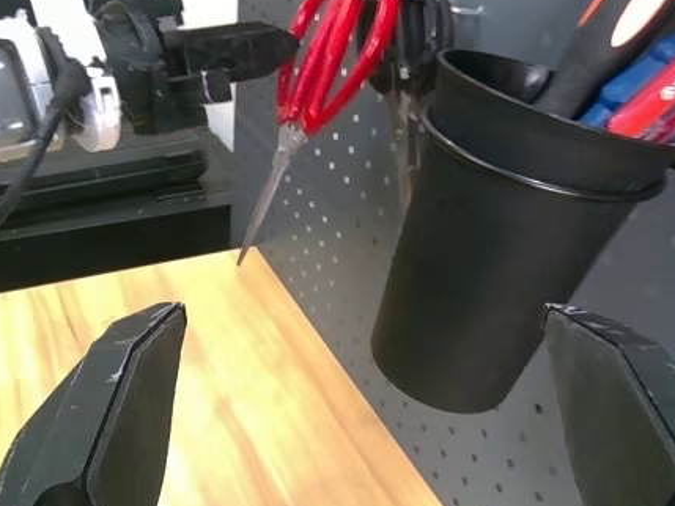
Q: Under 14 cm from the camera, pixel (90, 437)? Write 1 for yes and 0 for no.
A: 1
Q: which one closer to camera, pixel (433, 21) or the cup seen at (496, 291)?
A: the cup seen at (496, 291)
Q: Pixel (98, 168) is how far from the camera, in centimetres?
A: 87.4 cm
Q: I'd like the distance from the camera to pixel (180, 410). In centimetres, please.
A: 46.4 cm
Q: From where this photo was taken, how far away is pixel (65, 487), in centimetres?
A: 7.5 cm
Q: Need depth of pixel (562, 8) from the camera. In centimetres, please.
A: 27.9 cm
